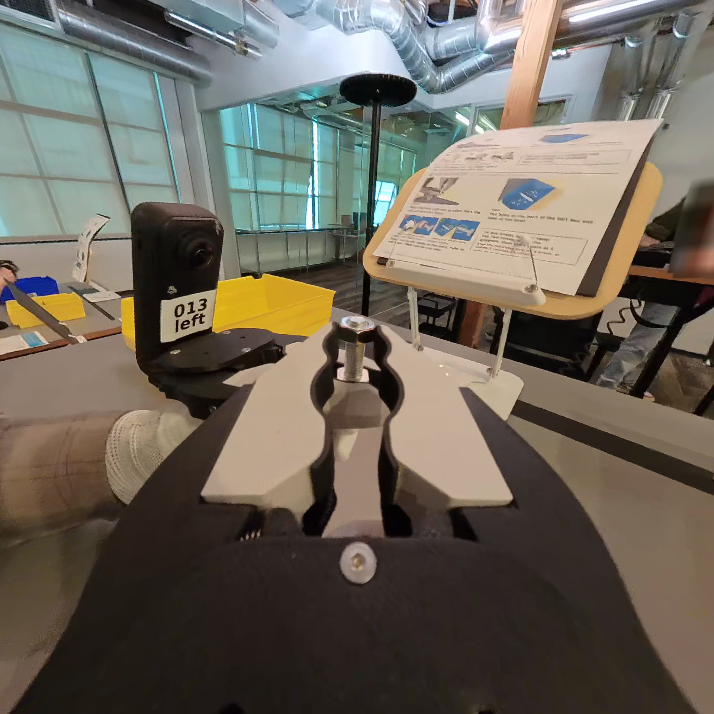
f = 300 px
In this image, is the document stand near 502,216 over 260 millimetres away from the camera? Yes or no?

yes

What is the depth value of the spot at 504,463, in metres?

0.071 metres

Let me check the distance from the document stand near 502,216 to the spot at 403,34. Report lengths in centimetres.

310.8 centimetres

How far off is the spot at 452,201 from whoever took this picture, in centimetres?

46.6 centimetres

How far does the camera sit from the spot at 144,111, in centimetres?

404.7 centimetres

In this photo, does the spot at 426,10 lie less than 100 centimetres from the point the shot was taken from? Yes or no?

no

